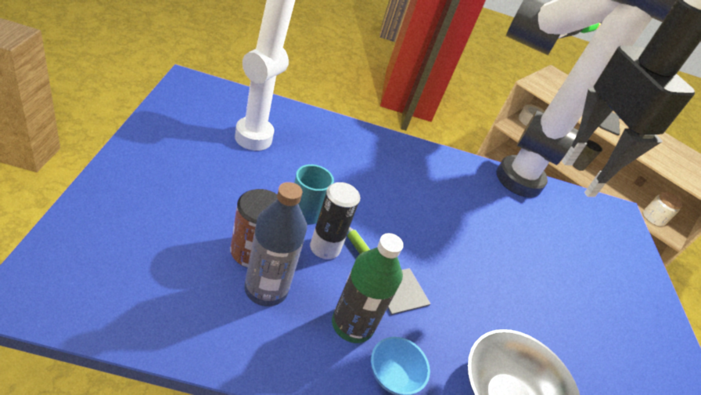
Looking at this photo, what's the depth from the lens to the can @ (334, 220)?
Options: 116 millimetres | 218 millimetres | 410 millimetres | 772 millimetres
772 millimetres

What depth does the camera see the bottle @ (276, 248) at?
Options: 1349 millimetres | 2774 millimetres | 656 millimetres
656 millimetres

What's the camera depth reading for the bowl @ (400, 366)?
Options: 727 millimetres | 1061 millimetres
727 millimetres

